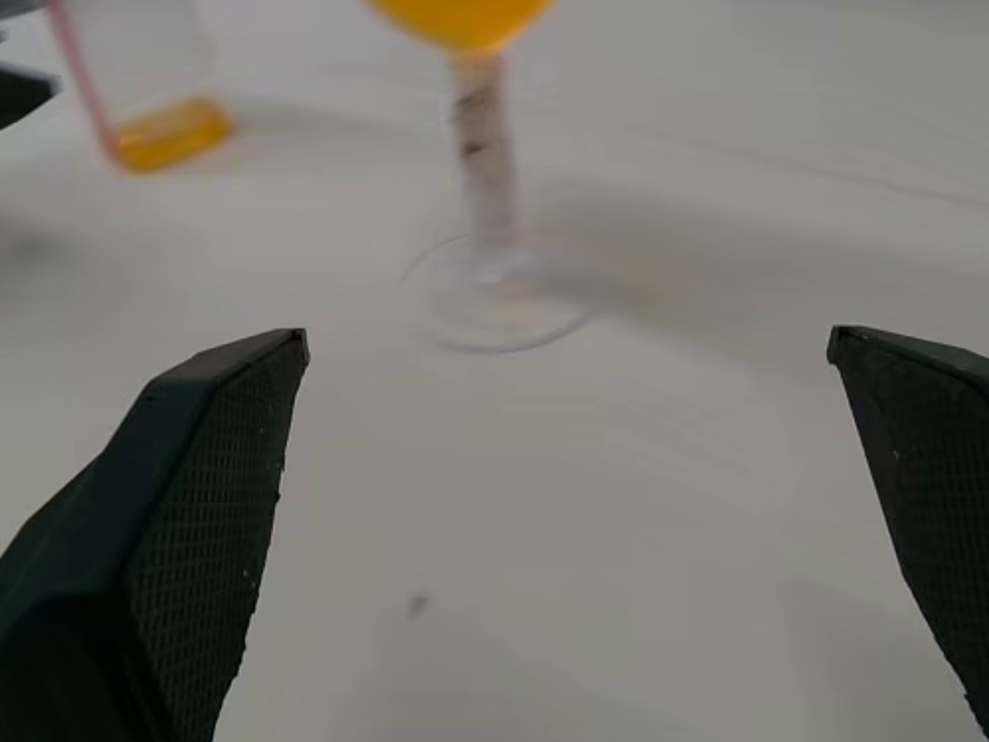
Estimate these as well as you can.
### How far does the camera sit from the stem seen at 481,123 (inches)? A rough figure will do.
Around 8 in.

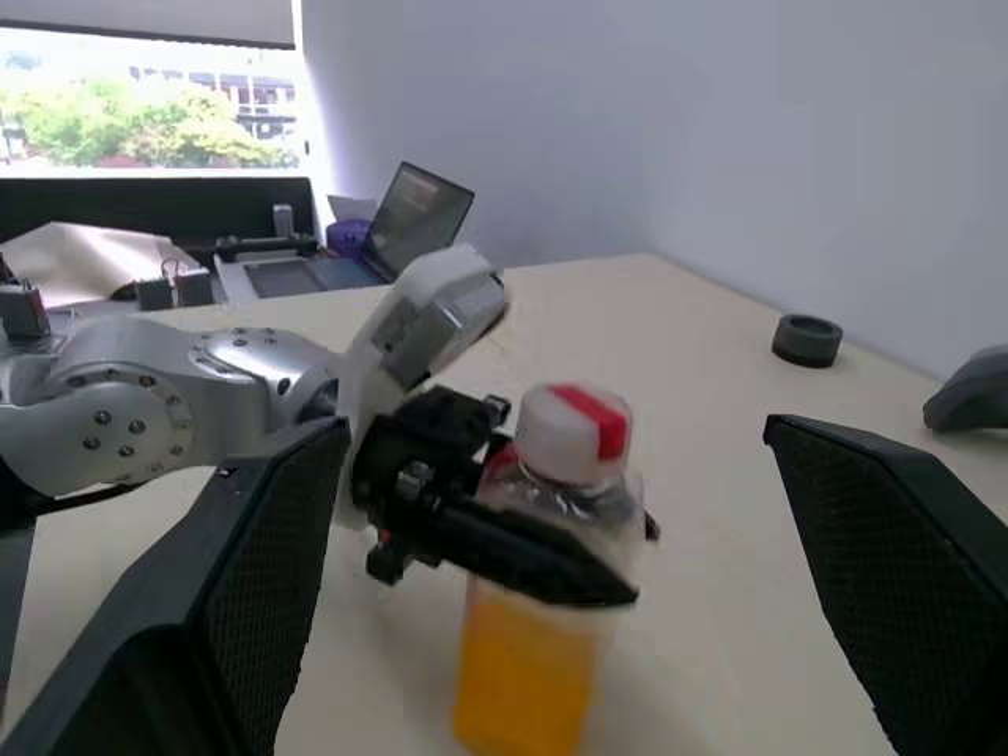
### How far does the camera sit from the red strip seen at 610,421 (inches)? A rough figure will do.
Around 8 in.

